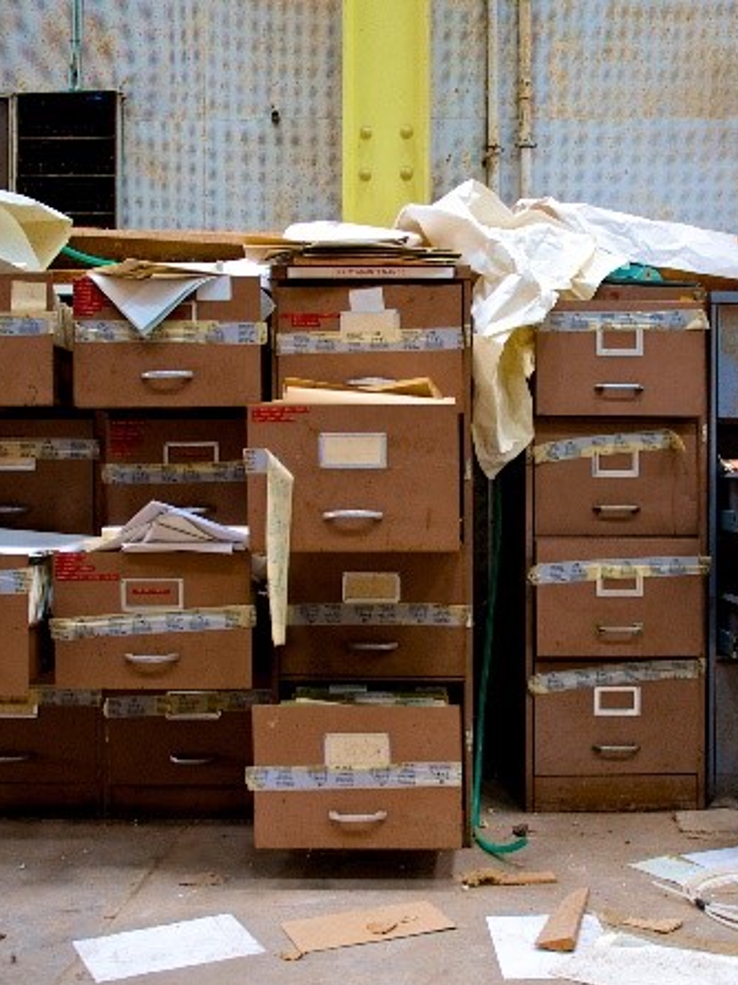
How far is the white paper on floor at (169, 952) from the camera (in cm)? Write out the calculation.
Endpoints: (81, 963), (249, 932)
Physical size: about 31.6 cm
Size in the image = sqrt((249 - 81)^2 + (963 - 932)^2) = 171 px
Focal length: about 1100 px
Depth = focal length * physical size / size in the image = 1100 * 31.6 / 171 = 203.3 cm
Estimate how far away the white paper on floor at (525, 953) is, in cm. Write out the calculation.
Endpoints: (489, 936), (603, 933)
Physical size: about 21.3 cm
Size in the image = sqrt((603 - 489)^2 + (936 - 933)^2) = 114 px
Depth = focal length * physical size / size in the image = 1100 * 21.3 / 114 = 205.5 cm
